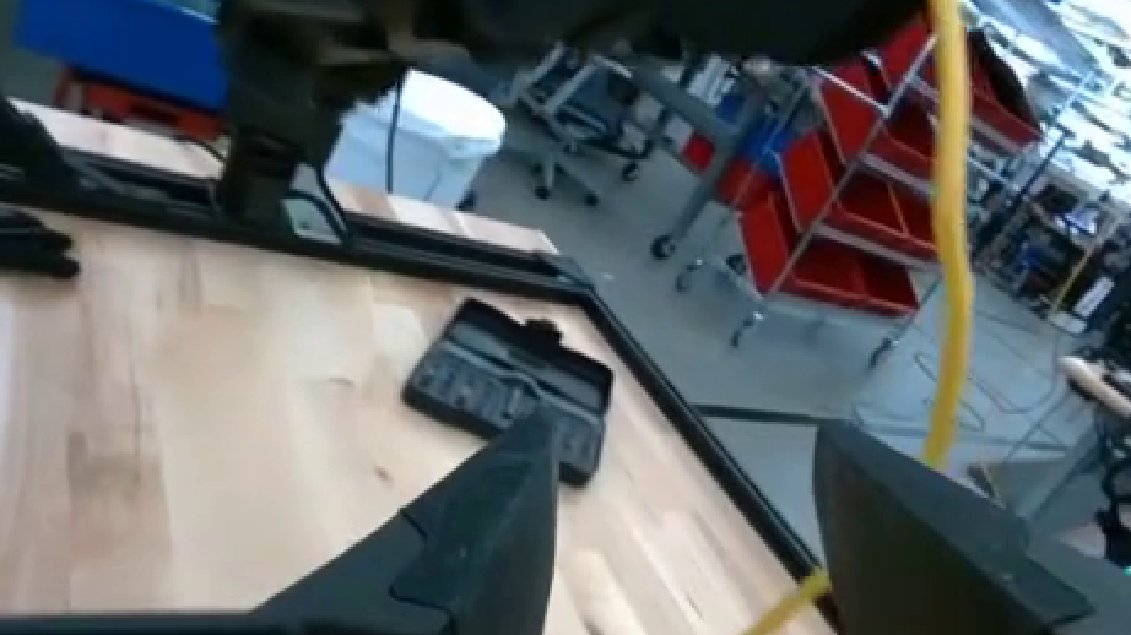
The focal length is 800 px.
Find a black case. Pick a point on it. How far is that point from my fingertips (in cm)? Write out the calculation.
Where the fingertips would meet: at (694, 451), depth ≈ 10.9 cm
Black case: at (496, 371), depth ≈ 64.9 cm
Forward = object depth − fingertip depth = 64.9 − 10.9 = 54.0 cm
Right of the fingertips ≈ -10.9 cm
Down from the fingertips ≈ 2.7 cm
Distance = √(forward² + right² + down²) = √(54.0² + (-10.9)² + 2.7²) = 55.2 cm
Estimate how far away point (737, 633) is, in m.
0.550
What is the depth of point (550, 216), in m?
3.509
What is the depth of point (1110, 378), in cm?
221.4
